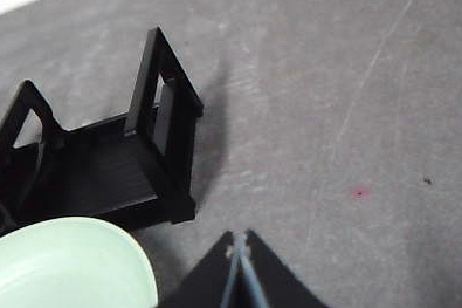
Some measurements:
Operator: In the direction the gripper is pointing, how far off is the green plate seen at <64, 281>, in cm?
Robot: 16.3cm.
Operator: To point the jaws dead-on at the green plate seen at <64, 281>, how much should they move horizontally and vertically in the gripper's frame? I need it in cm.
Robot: 10.9cm to the left, 12.9cm down.
